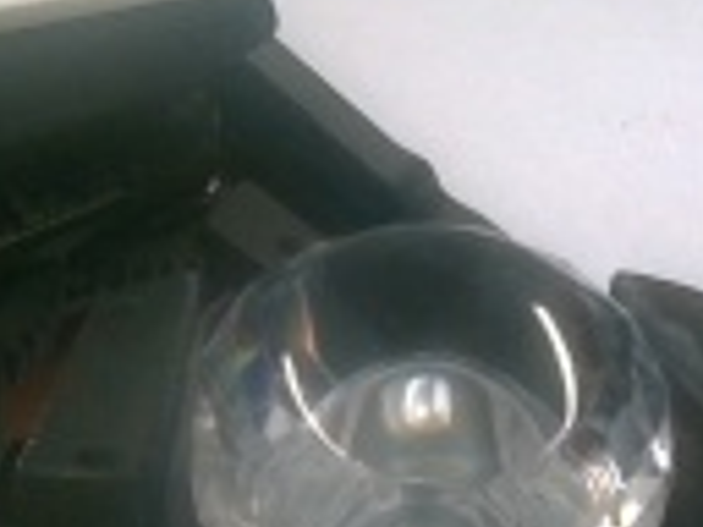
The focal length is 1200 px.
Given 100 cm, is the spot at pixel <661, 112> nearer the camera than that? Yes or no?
yes

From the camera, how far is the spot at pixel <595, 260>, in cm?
~33.0 cm

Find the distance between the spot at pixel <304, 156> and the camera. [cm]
~16.0 cm

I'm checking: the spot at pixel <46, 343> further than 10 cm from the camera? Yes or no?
yes

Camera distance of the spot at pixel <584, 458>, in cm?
~7.5 cm

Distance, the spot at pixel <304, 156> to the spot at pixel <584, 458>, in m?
~0.092 m

